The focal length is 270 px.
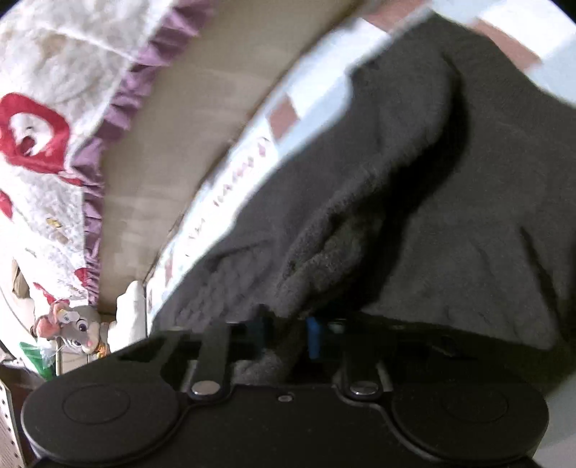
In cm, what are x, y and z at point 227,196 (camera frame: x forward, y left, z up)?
(36.6, 8.1, 7.4)

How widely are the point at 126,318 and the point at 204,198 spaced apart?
503 millimetres

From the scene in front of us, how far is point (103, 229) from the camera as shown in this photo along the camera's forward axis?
20.02 inches

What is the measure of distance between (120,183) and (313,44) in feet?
1.297

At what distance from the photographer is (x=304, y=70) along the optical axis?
273mm

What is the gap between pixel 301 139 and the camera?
9.82 inches

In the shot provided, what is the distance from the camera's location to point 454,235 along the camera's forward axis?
0.109 m

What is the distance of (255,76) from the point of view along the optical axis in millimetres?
308

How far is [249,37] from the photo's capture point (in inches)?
10.11

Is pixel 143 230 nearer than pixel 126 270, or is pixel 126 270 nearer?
pixel 143 230

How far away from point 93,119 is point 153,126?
0.098 m

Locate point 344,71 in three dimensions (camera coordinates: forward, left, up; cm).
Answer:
(21.6, -5.8, 17.3)

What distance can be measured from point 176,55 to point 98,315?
103.3cm

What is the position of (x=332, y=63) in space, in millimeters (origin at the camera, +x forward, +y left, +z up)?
(233, -50, 198)

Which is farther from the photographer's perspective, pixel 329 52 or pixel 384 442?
pixel 329 52

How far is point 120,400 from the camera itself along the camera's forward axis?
0.047 m

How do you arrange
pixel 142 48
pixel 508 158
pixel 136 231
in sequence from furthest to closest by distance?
pixel 136 231 → pixel 142 48 → pixel 508 158

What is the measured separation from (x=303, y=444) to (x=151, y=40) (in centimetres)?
36.8

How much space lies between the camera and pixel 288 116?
0.916ft

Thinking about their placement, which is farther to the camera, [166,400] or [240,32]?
[240,32]

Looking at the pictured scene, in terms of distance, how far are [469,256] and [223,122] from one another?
14.63 inches

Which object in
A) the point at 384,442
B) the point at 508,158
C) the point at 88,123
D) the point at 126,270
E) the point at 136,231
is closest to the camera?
the point at 384,442

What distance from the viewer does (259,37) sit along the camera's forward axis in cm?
26.0
